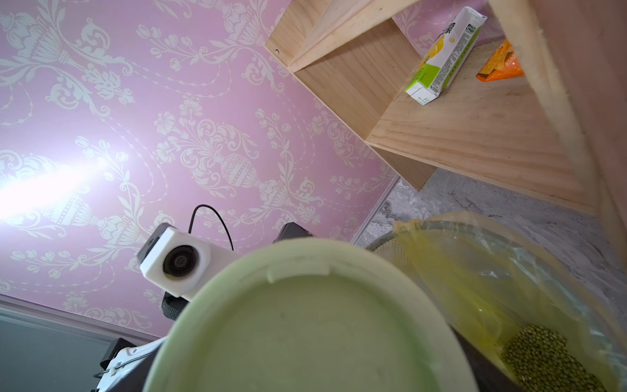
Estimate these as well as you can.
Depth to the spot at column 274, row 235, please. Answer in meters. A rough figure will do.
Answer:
about 0.71 m
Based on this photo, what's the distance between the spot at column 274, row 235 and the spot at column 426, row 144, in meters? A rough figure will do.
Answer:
about 0.50 m
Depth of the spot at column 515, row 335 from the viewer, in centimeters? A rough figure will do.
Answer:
about 31 cm
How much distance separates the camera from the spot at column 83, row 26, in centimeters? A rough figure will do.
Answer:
about 45 cm
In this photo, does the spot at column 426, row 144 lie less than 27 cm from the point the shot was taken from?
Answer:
nope
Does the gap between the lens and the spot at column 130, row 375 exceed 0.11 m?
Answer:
nope
